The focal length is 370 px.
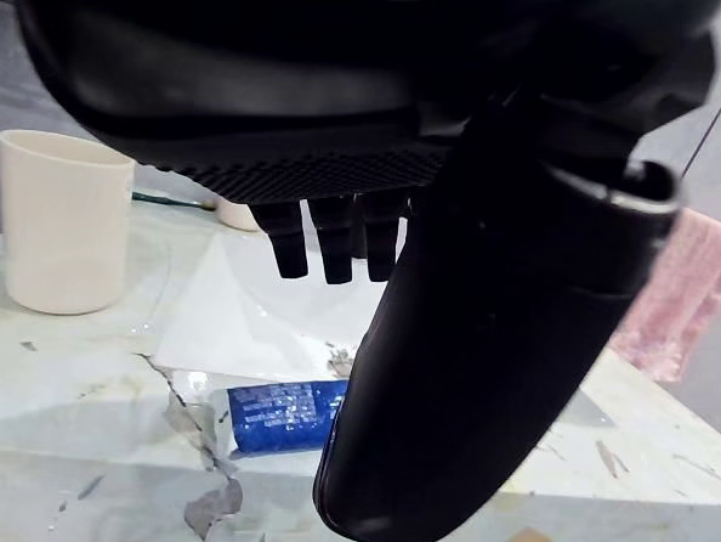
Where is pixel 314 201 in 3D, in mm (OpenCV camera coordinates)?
(-14, -20, 109)

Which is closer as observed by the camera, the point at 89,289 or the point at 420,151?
the point at 420,151

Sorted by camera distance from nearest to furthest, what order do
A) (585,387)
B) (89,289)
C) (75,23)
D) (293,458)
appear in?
(75,23) → (293,458) → (89,289) → (585,387)

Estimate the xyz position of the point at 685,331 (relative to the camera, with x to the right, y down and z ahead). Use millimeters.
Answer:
(744, 138, 830)

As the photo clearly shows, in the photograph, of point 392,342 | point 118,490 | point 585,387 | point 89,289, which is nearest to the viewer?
point 392,342

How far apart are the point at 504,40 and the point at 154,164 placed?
0.058 metres

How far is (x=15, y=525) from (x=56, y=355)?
0.354ft

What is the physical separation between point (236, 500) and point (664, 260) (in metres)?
0.872

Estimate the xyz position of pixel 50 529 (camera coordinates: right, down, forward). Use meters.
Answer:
(-0.176, 0.147, 0.202)

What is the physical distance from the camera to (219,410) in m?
0.260

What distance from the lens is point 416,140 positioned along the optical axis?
0.063m

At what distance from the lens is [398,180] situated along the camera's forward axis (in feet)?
0.264

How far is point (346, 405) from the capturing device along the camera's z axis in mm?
80

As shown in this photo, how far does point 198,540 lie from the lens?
221 millimetres

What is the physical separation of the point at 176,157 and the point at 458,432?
6.7 cm

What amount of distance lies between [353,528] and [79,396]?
0.240 meters

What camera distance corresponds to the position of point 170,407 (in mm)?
252

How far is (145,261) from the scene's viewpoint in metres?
0.419

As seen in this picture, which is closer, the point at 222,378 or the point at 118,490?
the point at 118,490

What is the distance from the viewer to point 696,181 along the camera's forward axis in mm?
738

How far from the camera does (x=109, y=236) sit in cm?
28.6
